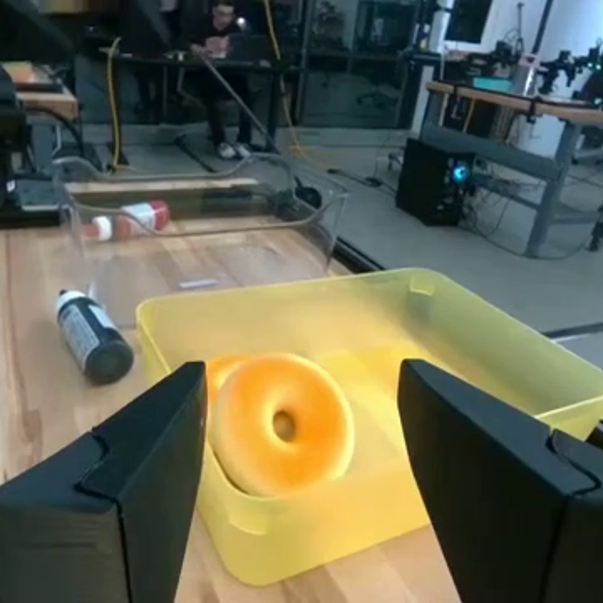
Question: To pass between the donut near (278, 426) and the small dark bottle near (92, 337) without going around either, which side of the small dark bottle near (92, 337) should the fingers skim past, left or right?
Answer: right

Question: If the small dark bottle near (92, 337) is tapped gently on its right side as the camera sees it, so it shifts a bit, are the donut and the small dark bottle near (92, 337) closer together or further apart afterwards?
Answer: further apart

